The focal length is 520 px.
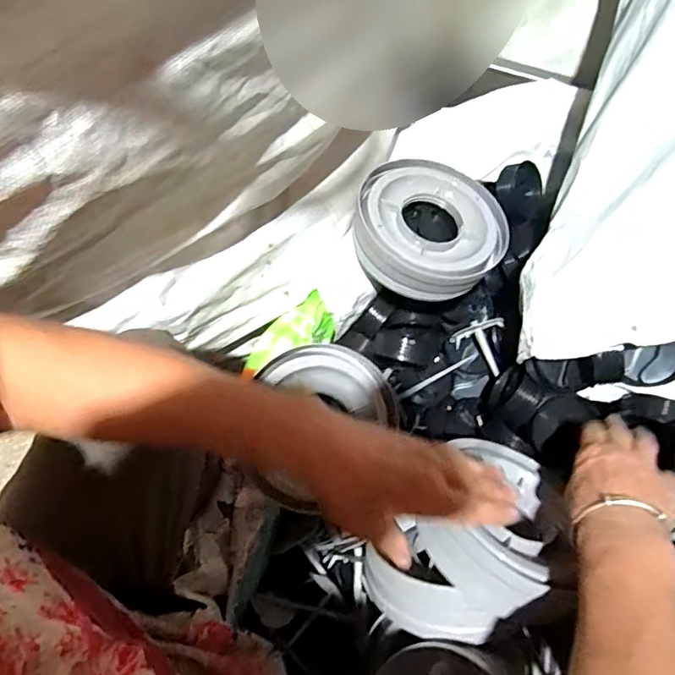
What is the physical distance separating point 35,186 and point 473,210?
0.411 m

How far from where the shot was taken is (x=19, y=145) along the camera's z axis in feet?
0.972

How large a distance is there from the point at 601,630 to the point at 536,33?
818mm

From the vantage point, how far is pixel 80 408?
304 millimetres

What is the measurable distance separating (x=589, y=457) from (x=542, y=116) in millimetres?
473

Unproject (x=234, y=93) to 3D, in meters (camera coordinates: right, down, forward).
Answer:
(-0.076, -0.181, 0.386)

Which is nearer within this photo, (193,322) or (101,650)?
(101,650)

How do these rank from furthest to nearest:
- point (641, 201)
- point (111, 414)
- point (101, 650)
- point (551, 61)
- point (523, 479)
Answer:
1. point (551, 61)
2. point (523, 479)
3. point (641, 201)
4. point (111, 414)
5. point (101, 650)

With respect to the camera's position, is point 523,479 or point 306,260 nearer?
point 523,479

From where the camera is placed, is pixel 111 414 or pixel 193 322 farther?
pixel 193 322

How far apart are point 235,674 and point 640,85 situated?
0.618m

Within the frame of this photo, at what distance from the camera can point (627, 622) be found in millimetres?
292

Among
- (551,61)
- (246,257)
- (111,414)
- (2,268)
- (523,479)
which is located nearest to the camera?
(111,414)

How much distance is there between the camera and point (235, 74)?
1.233ft

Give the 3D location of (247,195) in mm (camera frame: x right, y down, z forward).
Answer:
(-86, -135, 496)

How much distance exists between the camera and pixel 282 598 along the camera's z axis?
549 millimetres

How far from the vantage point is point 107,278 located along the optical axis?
0.468 meters

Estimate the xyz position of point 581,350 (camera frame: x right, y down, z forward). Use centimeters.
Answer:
(22.5, 1.2, 48.0)

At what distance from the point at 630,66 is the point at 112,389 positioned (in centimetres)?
54.2

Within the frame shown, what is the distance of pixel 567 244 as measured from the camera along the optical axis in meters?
0.484

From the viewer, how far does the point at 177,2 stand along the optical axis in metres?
0.321

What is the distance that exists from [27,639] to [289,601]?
0.370 meters

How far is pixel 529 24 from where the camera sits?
80.2cm
